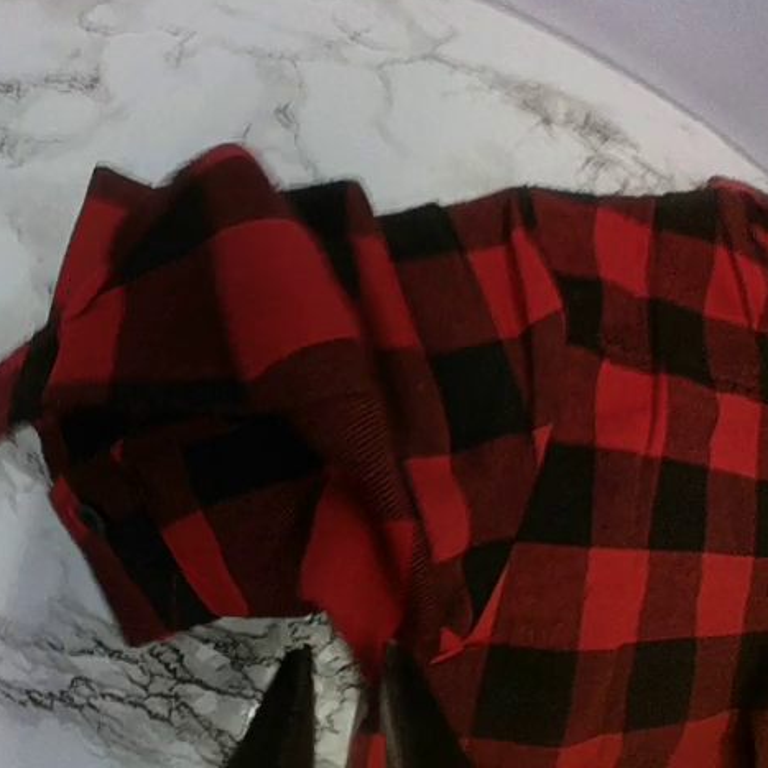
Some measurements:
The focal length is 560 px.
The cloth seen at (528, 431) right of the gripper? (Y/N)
Y
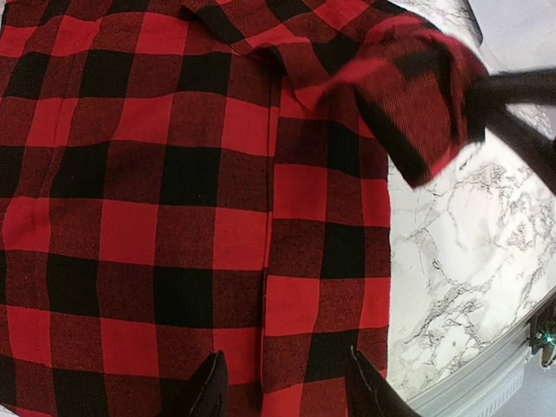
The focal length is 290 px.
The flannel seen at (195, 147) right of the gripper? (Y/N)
N
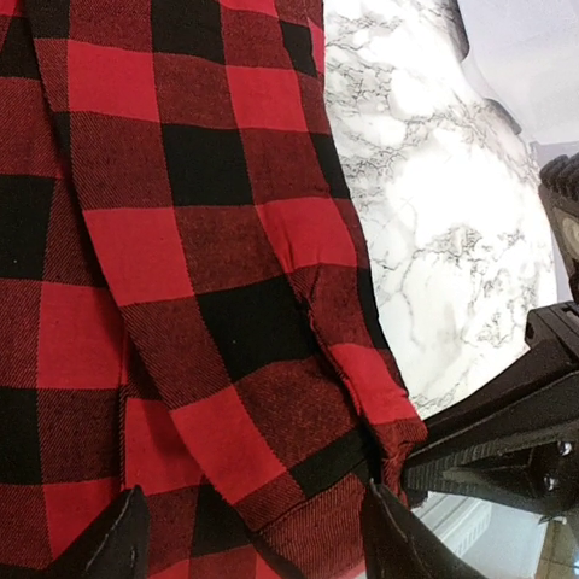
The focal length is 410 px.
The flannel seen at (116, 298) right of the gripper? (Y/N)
N
